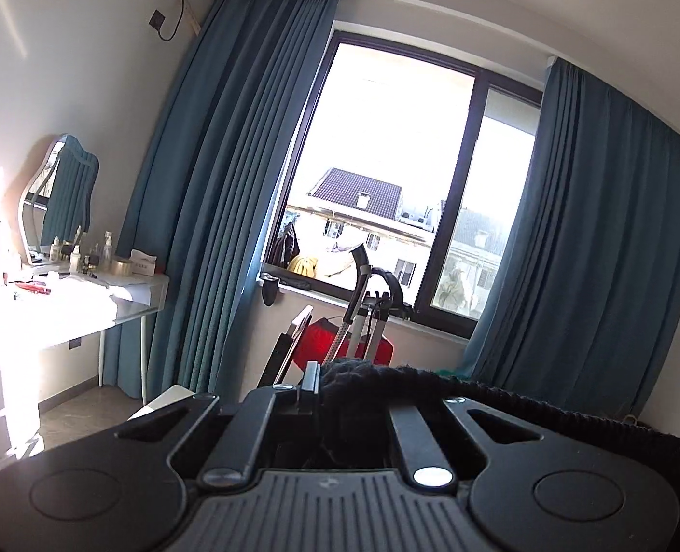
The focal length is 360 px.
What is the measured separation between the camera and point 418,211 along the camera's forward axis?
180.2cm

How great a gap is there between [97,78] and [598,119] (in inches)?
93.79

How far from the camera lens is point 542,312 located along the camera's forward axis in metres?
1.507

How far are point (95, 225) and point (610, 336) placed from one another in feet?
8.624

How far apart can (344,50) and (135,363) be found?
6.952 feet

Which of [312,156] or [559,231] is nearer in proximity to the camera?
[559,231]

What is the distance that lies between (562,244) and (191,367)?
6.397 ft

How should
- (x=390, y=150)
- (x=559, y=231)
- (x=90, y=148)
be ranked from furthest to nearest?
(x=390, y=150) > (x=559, y=231) > (x=90, y=148)

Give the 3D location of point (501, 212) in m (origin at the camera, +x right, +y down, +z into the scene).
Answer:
(0.834, -0.331, 1.708)

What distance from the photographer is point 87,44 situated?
0.925m

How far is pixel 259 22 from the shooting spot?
155.3 cm

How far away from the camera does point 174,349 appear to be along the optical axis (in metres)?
1.706

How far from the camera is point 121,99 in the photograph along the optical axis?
1279mm

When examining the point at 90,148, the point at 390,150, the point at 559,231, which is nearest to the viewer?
the point at 90,148

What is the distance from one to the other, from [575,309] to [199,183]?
1973mm

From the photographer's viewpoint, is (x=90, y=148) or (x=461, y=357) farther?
(x=461, y=357)

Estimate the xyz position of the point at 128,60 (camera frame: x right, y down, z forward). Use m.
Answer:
(-0.951, -0.986, 1.204)

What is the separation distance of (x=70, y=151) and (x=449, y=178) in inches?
69.34

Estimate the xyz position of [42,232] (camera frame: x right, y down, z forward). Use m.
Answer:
(-1.182, -0.181, 1.061)

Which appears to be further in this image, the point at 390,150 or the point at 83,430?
the point at 390,150

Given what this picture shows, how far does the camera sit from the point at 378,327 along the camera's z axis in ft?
3.733

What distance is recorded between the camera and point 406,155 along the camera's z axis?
5.864ft

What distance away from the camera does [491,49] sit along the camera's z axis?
1.513m
